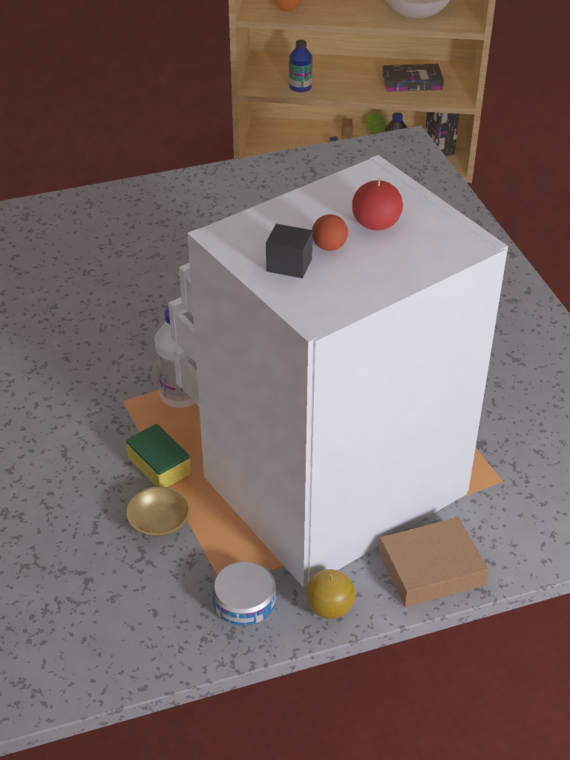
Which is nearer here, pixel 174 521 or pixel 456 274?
pixel 456 274

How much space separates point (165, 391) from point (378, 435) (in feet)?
1.541

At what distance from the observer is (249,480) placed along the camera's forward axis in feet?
5.252

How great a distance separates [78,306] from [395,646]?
34.88 inches

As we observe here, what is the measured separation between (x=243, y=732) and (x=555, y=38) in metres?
2.839

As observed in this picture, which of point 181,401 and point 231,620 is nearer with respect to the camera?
point 231,620

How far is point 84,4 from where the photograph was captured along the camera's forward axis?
4.250m

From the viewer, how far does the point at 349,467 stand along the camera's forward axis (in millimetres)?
1487

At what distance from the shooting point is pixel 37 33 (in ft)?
13.411

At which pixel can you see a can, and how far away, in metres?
(243, 593), 1.548 metres

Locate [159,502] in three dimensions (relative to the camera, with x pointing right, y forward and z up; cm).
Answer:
(-18.0, 169.8, -17.6)

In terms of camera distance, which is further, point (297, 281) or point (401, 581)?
point (401, 581)

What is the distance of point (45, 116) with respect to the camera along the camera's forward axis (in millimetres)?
3681

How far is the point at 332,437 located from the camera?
4.670 feet

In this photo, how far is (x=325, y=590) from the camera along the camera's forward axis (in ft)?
5.002

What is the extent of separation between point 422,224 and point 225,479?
0.474 m

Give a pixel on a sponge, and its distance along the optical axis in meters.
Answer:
(158, 456), 1.719 meters

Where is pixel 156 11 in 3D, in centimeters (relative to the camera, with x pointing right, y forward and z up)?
(-45.7, 420.7, 131.6)

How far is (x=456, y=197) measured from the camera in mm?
2272
